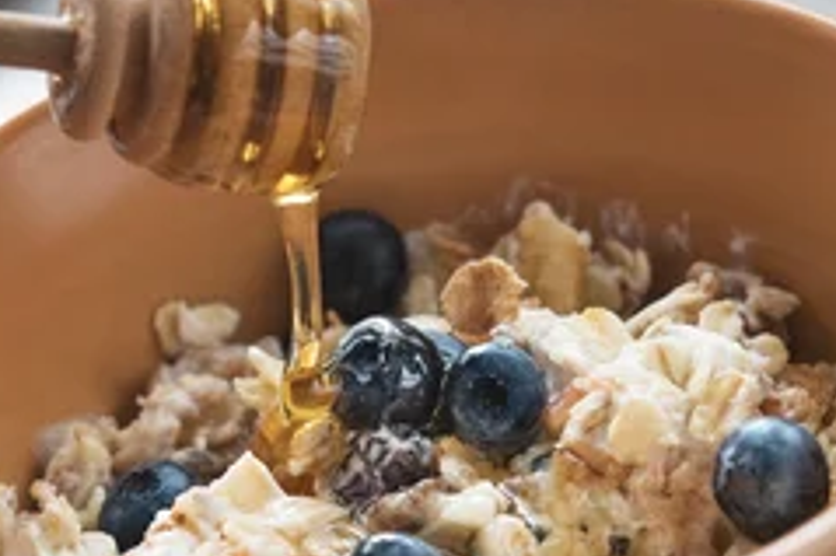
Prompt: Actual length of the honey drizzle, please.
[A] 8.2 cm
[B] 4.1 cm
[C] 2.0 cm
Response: B

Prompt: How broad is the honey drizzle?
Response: 0.5 cm.

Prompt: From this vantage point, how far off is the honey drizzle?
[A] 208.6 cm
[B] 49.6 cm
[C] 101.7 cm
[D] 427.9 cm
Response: B

